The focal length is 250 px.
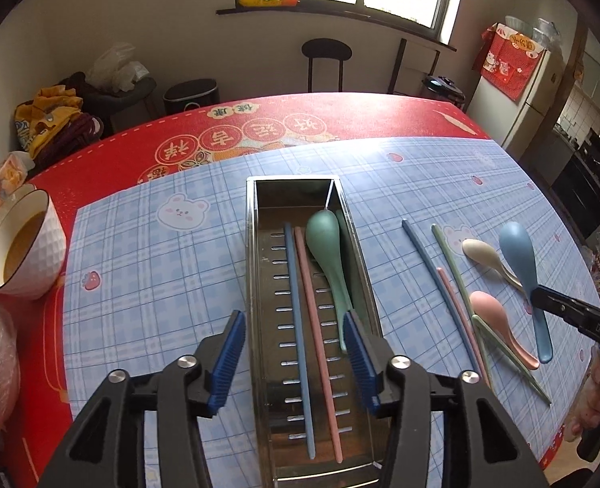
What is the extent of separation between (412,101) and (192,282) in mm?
675

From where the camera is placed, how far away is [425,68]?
3.953 ft

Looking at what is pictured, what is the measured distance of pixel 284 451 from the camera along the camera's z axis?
0.141 m

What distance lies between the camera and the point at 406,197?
0.310 meters

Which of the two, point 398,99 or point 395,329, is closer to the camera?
point 395,329

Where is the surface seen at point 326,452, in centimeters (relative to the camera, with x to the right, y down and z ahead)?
(2.2, 16.3, 14.3)

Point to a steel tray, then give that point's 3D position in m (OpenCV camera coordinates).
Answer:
(254, 265), at (-0.035, 0.017, 0.189)

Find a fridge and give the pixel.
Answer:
(535,92)

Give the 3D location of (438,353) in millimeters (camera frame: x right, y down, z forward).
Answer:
(135, 105, 195)

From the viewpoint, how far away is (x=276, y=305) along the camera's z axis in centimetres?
21.3

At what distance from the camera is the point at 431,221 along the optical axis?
29.0 centimetres

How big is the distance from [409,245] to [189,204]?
0.852 ft

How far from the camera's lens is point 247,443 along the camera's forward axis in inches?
5.63

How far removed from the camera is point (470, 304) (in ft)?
0.728

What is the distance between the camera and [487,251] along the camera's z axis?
0.821ft

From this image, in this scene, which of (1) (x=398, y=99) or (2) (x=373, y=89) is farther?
(2) (x=373, y=89)

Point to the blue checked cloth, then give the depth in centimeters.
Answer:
[154, 286], 20.9 centimeters

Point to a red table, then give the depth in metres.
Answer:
[335,116], 0.423 metres

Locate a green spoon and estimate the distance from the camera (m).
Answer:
(327, 245), 0.225 m

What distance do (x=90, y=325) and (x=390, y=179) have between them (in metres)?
0.412

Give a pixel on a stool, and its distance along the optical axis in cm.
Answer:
[327,52], 91.8 cm

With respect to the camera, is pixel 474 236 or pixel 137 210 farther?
pixel 474 236

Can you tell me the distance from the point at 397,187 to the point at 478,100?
6.202 ft
